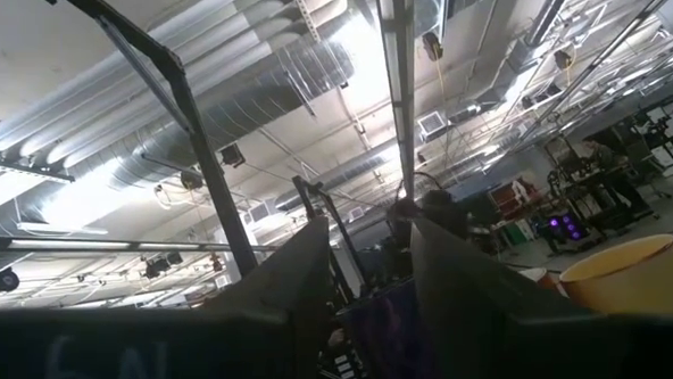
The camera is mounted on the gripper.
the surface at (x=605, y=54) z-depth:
3.8 meters.
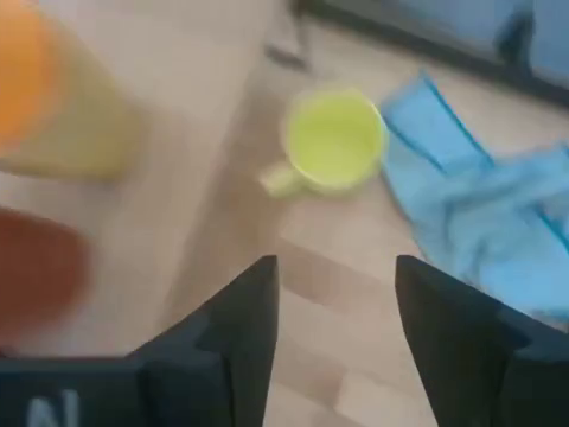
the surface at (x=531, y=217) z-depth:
0.4 meters.
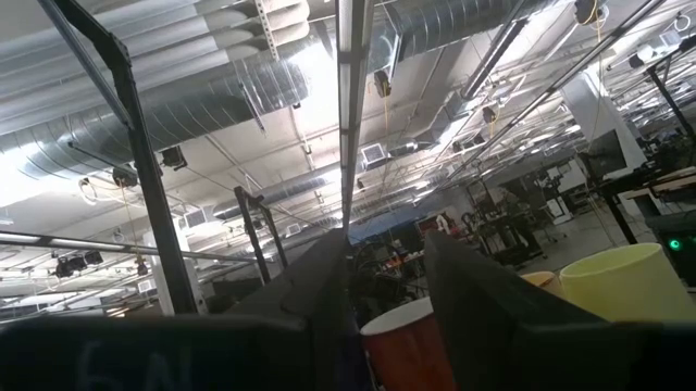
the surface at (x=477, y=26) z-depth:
2.2 meters.
